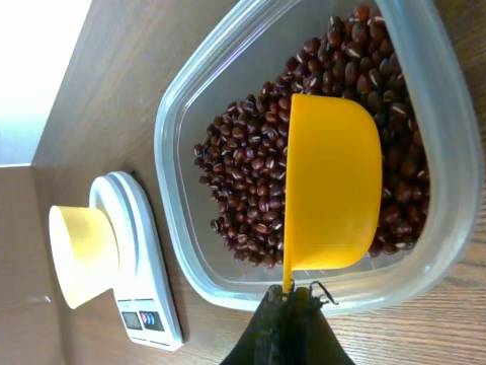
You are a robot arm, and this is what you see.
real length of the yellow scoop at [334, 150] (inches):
2.2
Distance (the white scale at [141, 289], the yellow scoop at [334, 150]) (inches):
14.4
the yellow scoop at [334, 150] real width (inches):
1.1
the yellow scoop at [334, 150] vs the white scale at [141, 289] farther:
white scale
